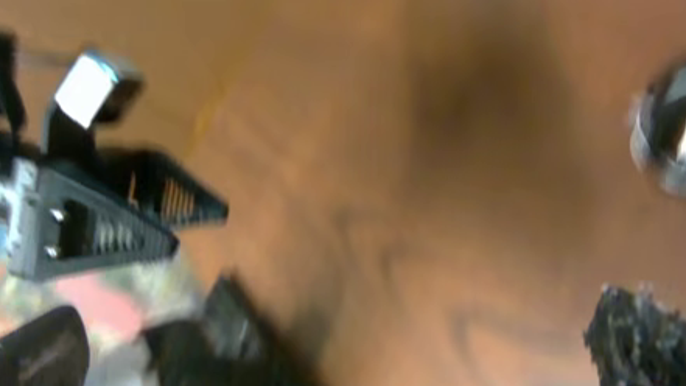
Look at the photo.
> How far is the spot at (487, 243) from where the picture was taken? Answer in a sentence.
It's roughly 0.456 meters from the lens.
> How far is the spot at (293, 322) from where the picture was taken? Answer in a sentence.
It's roughly 0.610 meters from the lens.
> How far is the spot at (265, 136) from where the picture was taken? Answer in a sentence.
It's roughly 0.798 meters from the lens.
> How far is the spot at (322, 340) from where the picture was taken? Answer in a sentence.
It's roughly 0.567 meters from the lens.
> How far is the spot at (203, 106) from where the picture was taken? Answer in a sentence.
It's roughly 0.992 meters from the lens.
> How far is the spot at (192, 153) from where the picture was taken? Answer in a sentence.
It's roughly 0.981 meters from the lens.
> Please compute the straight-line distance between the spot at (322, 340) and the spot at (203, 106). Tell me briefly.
~0.599 meters
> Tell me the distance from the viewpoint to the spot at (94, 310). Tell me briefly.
1.052 meters, roughly.
